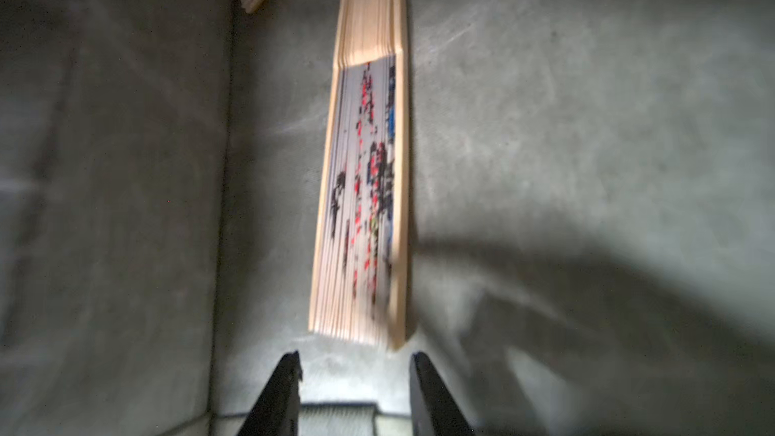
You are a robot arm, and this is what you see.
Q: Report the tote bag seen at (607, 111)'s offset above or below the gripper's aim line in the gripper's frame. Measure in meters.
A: 0.060 m up
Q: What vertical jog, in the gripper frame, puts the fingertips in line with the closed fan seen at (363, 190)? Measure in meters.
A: 0.022 m up
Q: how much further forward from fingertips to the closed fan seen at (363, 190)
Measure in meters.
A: 0.058 m
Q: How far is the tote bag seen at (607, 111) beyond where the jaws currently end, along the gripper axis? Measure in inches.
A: 1.3 in
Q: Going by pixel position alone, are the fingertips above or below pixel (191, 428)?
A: above
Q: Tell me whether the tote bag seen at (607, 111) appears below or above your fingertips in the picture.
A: above
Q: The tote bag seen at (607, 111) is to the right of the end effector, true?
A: yes
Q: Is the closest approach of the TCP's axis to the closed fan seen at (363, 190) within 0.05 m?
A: yes
